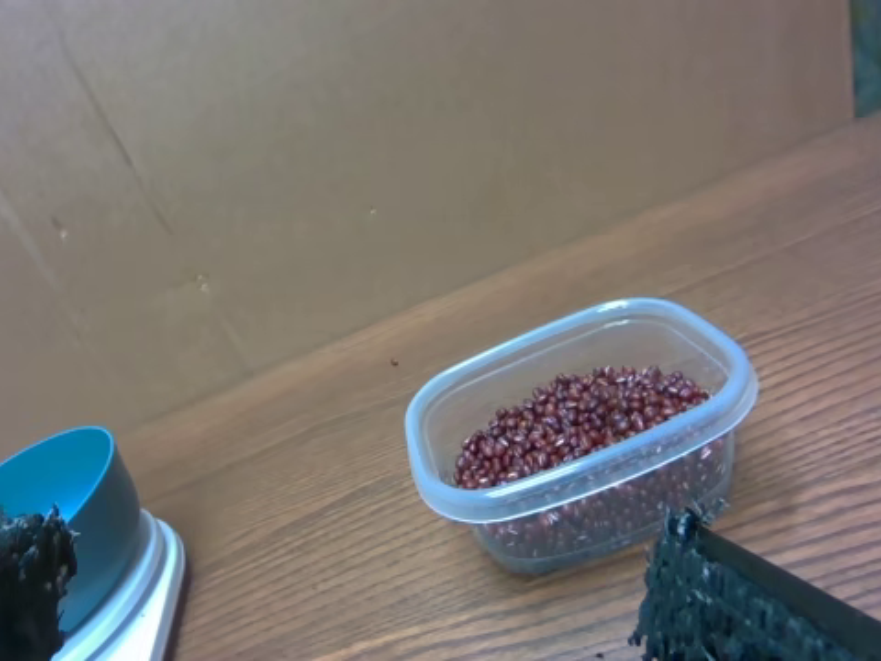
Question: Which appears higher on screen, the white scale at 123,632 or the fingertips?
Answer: the fingertips

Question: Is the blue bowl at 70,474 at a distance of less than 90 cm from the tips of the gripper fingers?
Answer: yes

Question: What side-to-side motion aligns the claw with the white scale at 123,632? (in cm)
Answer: left: 14

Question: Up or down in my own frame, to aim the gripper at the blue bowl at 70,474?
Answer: down

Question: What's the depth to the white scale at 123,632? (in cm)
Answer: 35

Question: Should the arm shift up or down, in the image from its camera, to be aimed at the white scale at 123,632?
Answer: down

